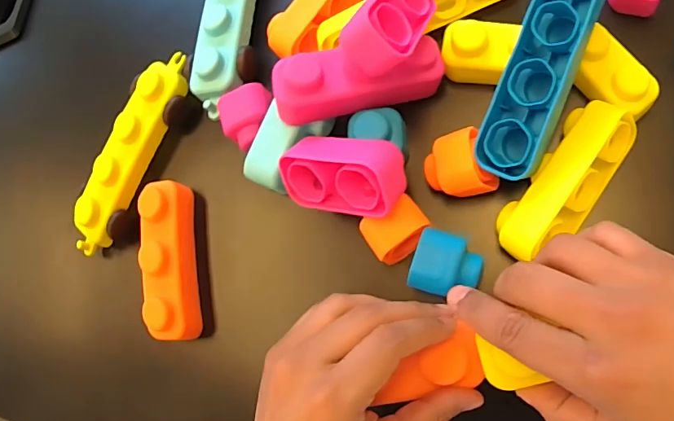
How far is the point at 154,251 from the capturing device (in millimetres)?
411

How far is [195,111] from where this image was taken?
46.4cm

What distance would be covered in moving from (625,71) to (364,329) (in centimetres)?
26.8

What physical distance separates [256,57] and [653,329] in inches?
15.53

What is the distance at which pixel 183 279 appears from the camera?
41.7 cm

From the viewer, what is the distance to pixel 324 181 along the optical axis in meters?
0.350

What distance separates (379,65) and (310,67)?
0.199ft

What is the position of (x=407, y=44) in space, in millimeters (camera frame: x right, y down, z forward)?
(44, -110, 320)

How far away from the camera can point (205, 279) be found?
0.443m

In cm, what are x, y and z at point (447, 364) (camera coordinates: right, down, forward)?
(5.6, 8.6, 26.7)

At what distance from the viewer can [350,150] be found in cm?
33.6

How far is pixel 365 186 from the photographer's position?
0.331 metres

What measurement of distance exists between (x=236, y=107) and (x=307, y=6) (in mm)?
104

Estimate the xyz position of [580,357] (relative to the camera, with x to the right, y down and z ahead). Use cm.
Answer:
(9.5, 6.4, 18.5)

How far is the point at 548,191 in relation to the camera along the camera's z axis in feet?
1.057

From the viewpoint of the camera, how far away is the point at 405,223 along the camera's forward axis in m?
0.352
